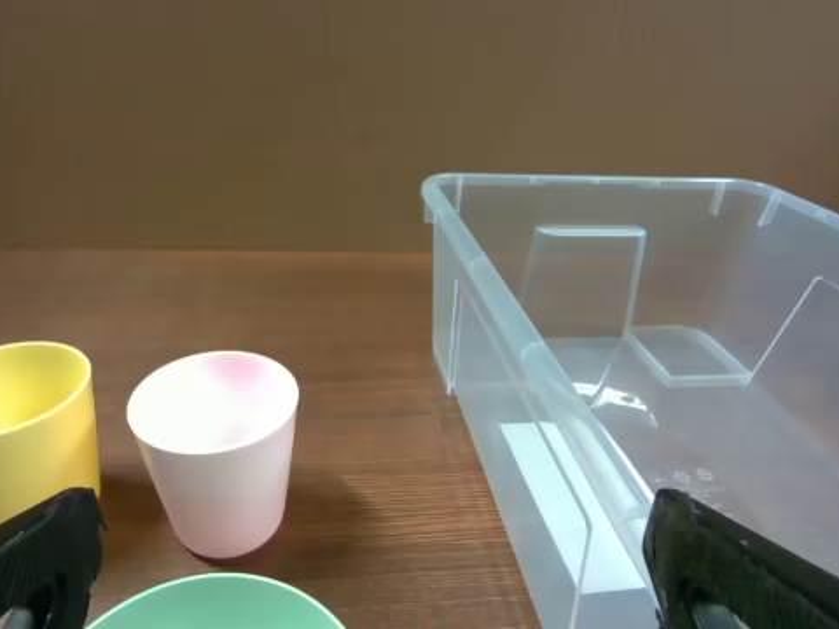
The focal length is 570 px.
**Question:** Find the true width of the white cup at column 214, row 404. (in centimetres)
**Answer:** 6.5 centimetres

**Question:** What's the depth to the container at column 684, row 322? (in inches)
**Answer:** 19.4 inches

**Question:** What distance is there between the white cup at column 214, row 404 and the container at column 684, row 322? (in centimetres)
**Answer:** 40.4 centimetres

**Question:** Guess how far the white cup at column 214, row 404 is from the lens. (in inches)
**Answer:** 11.9 inches

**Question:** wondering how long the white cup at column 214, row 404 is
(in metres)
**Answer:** 0.097 metres

